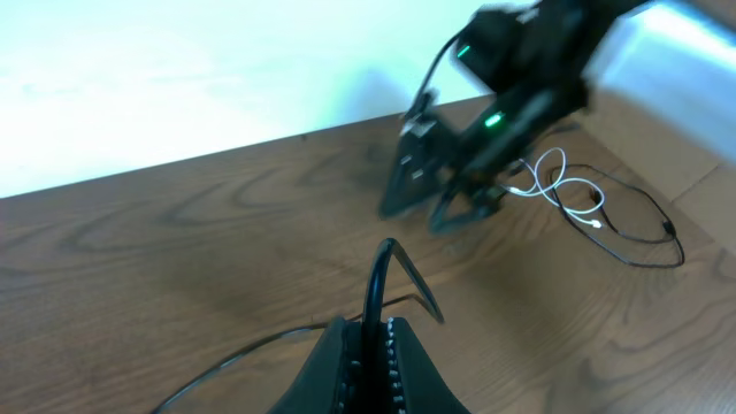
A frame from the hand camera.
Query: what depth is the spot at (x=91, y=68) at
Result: About 42.0 cm from the camera.
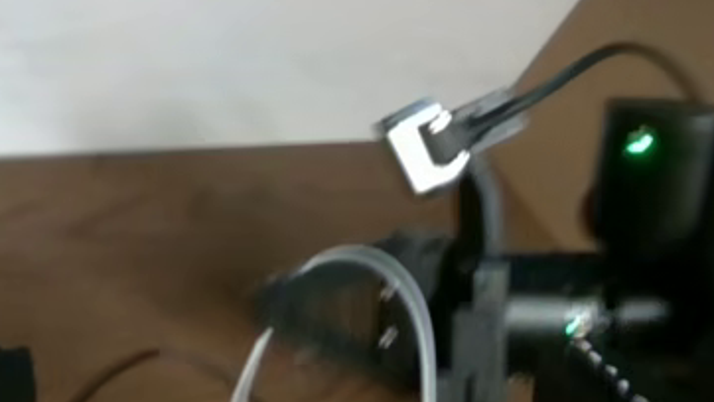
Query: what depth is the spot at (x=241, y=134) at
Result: About 79.5 cm from the camera.
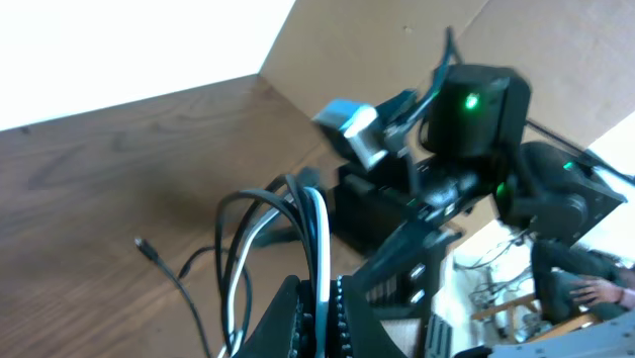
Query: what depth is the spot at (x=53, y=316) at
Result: About 36.6 cm from the camera.
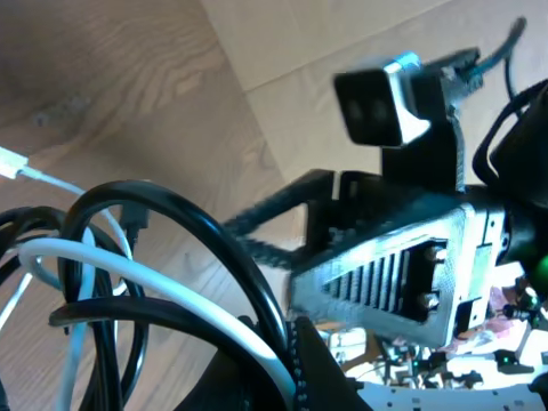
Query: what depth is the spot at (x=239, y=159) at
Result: About 73.3 cm from the camera.
